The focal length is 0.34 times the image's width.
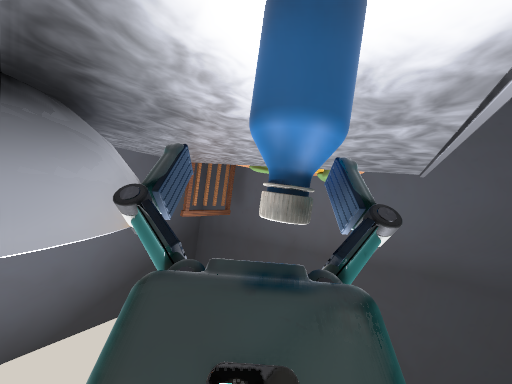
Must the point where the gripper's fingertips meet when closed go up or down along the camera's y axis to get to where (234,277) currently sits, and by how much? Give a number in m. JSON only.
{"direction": "down", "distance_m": 0.044}

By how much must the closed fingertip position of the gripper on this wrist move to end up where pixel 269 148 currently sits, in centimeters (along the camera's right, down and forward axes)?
(0.4, -0.5, -2.7)

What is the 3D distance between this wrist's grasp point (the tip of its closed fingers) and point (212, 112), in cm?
22.8

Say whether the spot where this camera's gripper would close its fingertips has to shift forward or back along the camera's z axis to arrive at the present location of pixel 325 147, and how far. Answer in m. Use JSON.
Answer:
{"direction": "back", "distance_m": 0.032}

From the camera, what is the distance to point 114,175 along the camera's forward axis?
31.9cm

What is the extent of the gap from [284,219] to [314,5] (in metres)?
0.10

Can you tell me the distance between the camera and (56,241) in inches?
7.83

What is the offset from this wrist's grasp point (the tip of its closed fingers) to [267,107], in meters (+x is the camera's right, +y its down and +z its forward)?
(0.003, -0.024, -0.036)

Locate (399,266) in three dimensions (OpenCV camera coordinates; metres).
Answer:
(1.218, 0.632, 1.649)

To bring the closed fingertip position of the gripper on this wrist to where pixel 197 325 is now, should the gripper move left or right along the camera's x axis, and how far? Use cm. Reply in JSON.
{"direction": "left", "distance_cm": 1.7}

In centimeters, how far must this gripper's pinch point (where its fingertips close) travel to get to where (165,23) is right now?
13.1

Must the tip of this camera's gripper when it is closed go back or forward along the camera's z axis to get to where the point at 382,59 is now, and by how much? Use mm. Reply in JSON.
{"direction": "forward", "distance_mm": 18}

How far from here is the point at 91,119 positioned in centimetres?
48.2

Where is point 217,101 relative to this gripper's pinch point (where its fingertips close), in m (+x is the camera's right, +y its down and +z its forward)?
(-0.058, -0.109, 0.139)

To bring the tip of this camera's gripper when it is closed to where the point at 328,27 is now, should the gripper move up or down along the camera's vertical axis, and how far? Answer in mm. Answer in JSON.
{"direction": "up", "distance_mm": 58}

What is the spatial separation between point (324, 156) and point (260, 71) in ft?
0.19

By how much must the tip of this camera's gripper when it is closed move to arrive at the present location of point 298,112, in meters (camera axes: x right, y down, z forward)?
(0.017, -0.019, -0.042)

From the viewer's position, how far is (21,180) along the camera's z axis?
0.19 metres

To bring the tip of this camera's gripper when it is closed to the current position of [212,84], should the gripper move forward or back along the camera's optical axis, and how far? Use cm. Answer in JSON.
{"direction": "forward", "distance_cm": 9.4}

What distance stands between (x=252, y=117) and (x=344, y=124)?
1.94 inches
